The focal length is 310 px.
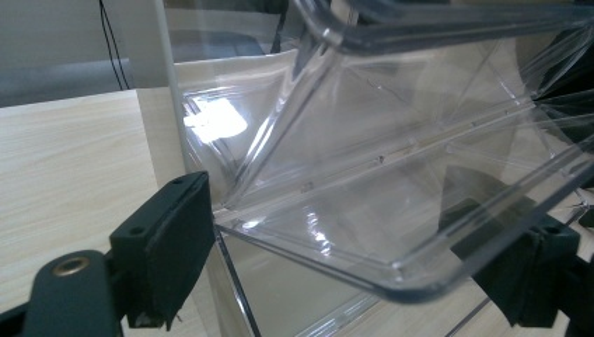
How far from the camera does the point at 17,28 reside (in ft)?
3.638

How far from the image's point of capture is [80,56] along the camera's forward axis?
4.169 feet

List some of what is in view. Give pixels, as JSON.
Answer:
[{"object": "clear drawer", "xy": [391, 211]}]

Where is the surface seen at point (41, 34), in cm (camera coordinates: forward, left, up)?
(115.6, 98.0, 51.4)

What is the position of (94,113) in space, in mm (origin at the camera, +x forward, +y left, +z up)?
(352, 236, 65)

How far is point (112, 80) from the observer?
1.386m

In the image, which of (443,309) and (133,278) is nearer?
(133,278)

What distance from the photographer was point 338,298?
22.5cm

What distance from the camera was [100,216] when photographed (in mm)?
249

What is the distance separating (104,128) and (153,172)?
0.316 ft

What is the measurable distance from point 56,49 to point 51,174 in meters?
1.288

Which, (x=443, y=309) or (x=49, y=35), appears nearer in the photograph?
(x=443, y=309)

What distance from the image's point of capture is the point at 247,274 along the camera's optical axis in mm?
228

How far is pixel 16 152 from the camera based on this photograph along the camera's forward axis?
28.9cm

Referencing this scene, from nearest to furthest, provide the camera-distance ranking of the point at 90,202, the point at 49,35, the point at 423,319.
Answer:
the point at 423,319 → the point at 90,202 → the point at 49,35

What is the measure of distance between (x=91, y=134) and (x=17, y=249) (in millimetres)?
142

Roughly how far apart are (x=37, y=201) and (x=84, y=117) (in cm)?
12.8

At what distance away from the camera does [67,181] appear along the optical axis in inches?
10.68
